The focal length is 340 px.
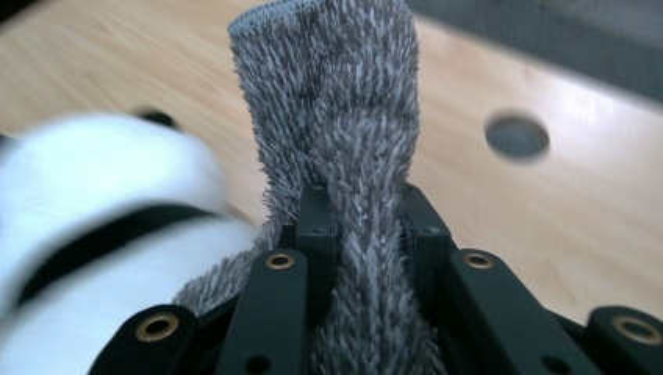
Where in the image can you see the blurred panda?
(94, 203)

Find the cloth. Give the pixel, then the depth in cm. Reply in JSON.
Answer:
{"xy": [336, 100], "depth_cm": 9.6}

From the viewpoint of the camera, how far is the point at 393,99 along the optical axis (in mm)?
95

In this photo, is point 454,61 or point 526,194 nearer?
point 526,194

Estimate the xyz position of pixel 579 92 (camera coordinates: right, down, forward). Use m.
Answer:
(0.214, -0.081, 0.290)

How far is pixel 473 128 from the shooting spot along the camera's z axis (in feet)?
0.926

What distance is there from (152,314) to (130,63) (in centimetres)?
38.2

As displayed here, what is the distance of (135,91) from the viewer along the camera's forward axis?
1.112ft

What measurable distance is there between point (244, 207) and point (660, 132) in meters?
0.331

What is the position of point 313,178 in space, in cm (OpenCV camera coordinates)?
(-0.5, -0.3, 10.7)

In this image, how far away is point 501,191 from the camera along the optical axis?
254mm

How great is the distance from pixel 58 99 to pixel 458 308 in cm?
42.6

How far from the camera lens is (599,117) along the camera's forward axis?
10.88 inches

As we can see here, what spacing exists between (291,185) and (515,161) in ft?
0.719

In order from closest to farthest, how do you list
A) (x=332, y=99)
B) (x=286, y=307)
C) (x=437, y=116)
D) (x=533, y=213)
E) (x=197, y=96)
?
(x=286, y=307)
(x=332, y=99)
(x=533, y=213)
(x=437, y=116)
(x=197, y=96)

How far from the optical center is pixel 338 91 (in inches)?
3.76

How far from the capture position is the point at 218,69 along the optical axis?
1.124ft

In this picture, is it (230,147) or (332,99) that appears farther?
(230,147)

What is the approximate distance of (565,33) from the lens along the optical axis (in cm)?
119.9
